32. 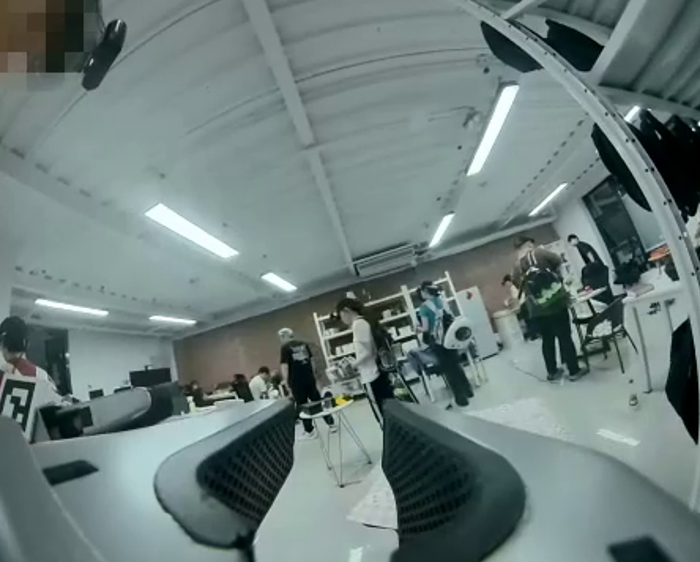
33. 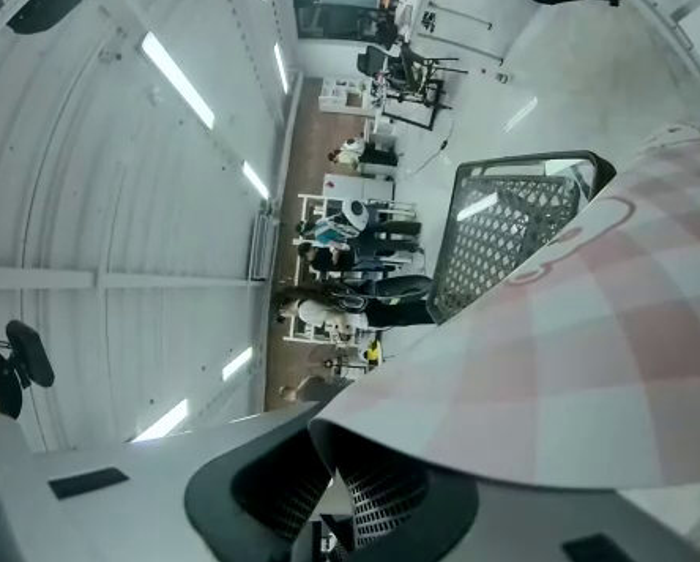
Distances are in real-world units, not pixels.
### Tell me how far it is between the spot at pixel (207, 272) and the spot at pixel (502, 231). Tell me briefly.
I'd say 3.65 meters.

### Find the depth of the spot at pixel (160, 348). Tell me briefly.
2.18 meters, roughly.

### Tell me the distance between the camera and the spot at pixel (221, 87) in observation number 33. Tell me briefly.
The depth is 2.68 meters.

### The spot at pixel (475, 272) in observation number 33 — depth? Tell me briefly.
0.77 meters, roughly.

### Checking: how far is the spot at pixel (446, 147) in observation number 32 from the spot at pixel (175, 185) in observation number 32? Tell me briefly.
Just about 3.20 meters.

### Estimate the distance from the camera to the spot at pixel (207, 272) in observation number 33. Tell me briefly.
It's roughly 3.20 meters from the lens.

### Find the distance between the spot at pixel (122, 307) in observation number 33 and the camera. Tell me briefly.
It's roughly 1.62 meters from the lens.

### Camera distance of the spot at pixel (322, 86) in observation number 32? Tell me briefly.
I'd estimate 1.62 meters.

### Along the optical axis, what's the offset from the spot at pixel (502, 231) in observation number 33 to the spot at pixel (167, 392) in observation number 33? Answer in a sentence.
The spot at pixel (167, 392) in observation number 33 is farther by 1.62 meters.

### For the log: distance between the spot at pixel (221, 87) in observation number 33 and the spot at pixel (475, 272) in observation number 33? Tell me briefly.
I'd say 4.16 meters.

